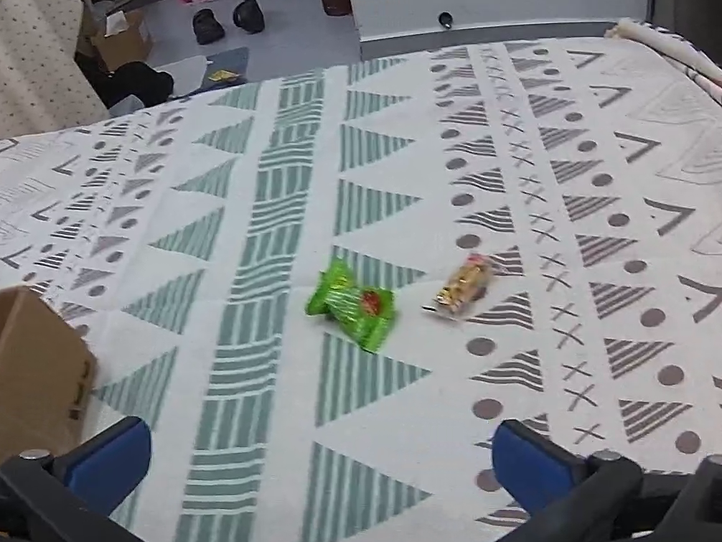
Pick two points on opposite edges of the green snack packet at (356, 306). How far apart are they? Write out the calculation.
Actual size ≈ 5.7 cm
Edge pixels: (319, 283), (390, 328)
Apparent size = √((390 - 319)² + (328 - 283)²) = 84 px
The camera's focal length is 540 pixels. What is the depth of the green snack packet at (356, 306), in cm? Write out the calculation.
Distance = focal length × actual size / apparent size = 540 × 5.7 / 84 = 36.6 cm
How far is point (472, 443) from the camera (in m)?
0.292
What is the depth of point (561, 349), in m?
0.317
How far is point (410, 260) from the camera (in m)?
0.395
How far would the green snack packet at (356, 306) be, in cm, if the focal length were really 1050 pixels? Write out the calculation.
Distance = focal length × actual size / apparent size = 1050 × 5.7 / 84 = 71.2 cm
